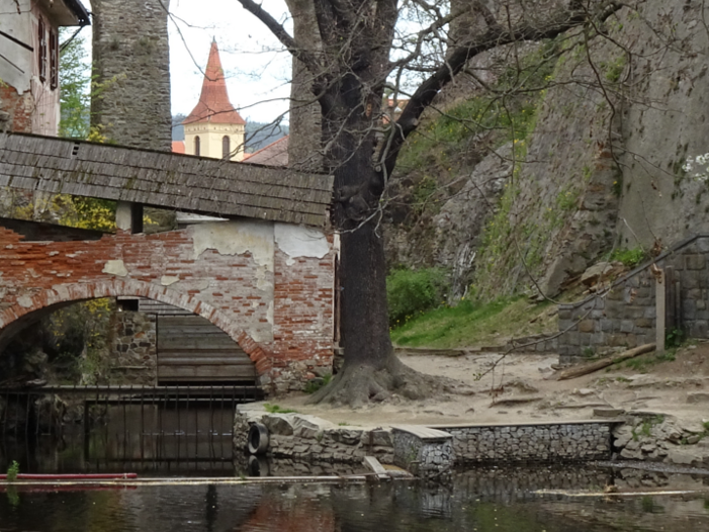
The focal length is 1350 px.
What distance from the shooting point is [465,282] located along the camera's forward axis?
28.6 meters

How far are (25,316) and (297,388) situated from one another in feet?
12.3

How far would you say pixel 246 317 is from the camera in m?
17.7

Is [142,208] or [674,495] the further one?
[142,208]

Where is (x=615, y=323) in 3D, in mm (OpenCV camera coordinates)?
(3721, 814, 19396)

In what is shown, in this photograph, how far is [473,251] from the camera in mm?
28975

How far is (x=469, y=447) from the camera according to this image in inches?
565

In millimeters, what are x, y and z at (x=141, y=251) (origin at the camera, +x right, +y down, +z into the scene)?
(-2800, -193, 17629)

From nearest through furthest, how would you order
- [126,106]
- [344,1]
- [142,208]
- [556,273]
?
[344,1], [142,208], [556,273], [126,106]

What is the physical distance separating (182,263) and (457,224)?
525 inches

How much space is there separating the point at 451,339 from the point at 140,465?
32.1ft

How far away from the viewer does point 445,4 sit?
35.0 ft

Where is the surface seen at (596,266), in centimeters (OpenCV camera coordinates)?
(381, 1, 2140)

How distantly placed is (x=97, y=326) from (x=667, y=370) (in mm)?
10318

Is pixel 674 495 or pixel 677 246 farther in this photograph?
pixel 677 246

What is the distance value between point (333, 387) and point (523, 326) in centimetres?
669

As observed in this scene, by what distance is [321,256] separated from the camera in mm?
17682

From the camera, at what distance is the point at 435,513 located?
11.8 m

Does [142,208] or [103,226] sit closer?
[142,208]

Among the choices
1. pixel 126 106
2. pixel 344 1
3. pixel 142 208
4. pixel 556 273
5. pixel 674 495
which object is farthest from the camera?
pixel 126 106

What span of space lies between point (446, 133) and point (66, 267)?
49.5 feet

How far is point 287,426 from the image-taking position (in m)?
15.1

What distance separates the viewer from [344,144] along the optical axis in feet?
56.4
